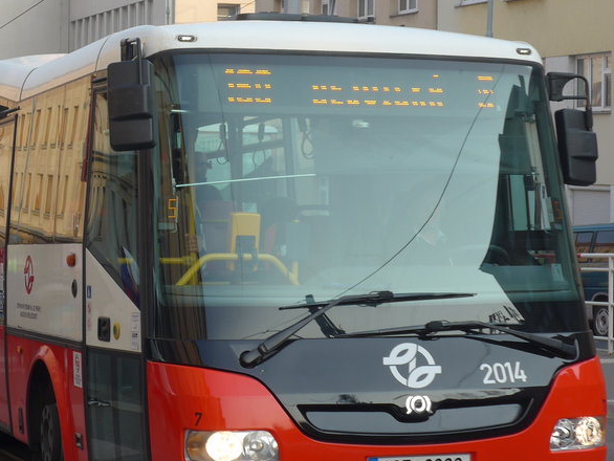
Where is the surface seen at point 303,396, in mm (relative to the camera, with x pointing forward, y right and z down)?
(7234, -17, 730)

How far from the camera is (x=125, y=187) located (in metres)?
7.94

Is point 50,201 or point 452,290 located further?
point 50,201

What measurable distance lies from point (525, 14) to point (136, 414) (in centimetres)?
3462

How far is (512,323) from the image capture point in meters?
7.64

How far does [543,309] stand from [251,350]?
4.76 feet

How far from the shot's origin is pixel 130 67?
295 inches

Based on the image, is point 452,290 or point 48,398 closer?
point 452,290

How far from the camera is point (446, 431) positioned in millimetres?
7394

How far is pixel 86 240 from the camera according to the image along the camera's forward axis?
28.1 feet

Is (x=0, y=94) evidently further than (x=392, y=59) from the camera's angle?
Yes

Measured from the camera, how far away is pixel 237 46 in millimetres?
7860

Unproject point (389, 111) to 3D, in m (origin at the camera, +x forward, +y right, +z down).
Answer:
(7.87, 0.40, -0.57)

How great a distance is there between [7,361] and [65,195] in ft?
5.77

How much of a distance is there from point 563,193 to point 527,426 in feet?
4.13

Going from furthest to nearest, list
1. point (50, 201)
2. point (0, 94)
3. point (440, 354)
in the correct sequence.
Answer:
point (0, 94), point (50, 201), point (440, 354)

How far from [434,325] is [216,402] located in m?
1.07

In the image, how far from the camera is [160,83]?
7.73 m

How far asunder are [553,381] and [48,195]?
132 inches

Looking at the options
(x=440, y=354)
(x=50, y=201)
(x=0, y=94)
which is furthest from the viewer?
(x=0, y=94)

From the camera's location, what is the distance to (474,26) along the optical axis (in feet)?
143

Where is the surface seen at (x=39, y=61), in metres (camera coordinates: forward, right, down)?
(10.82, -1.79, -1.13)

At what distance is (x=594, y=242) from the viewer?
28.0m
